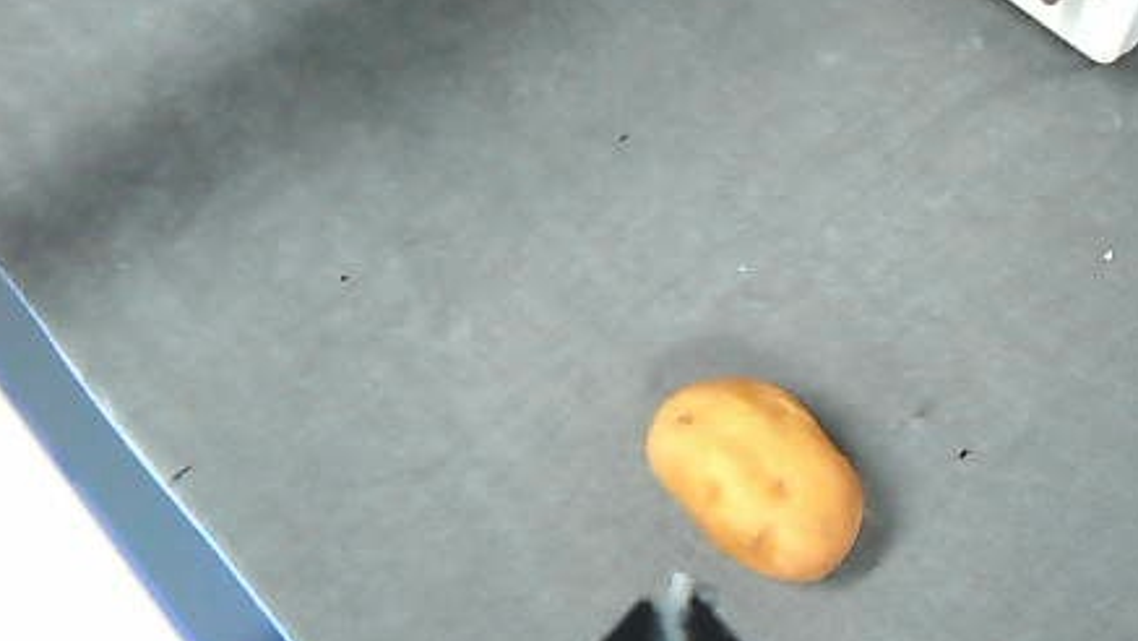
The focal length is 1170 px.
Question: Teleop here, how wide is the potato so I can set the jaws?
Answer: roughly 2.3 inches

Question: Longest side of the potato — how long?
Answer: roughly 3.5 inches

